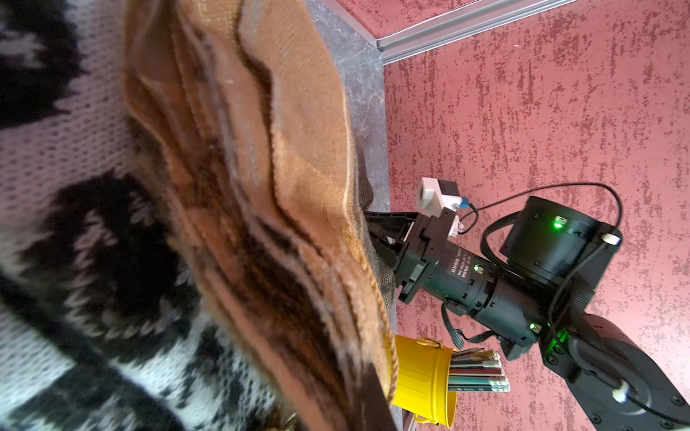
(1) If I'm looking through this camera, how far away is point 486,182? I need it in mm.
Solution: 450 millimeters
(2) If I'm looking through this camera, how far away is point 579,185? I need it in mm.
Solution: 386 millimeters
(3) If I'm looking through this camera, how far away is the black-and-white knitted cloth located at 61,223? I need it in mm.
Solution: 74 millimeters
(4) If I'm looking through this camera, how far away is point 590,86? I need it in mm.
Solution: 363 millimeters
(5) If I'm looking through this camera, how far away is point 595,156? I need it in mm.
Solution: 372 millimeters
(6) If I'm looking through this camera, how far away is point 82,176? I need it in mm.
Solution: 78 millimeters
